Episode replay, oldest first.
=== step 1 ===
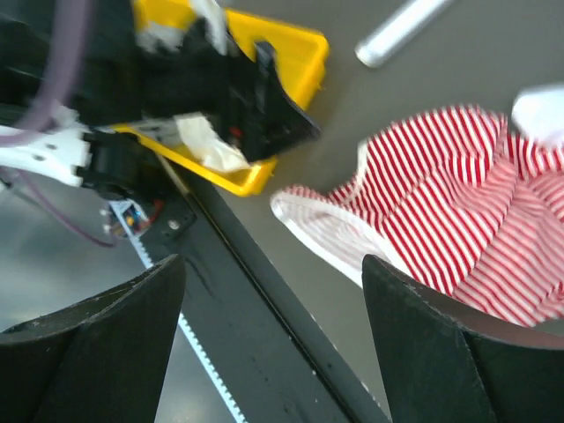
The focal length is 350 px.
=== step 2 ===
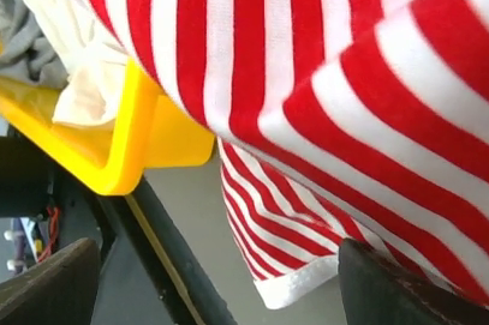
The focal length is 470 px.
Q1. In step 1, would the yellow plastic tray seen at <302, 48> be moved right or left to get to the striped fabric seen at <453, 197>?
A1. right

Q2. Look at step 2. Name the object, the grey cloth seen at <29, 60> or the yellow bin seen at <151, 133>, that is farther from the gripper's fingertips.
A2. grey cloth

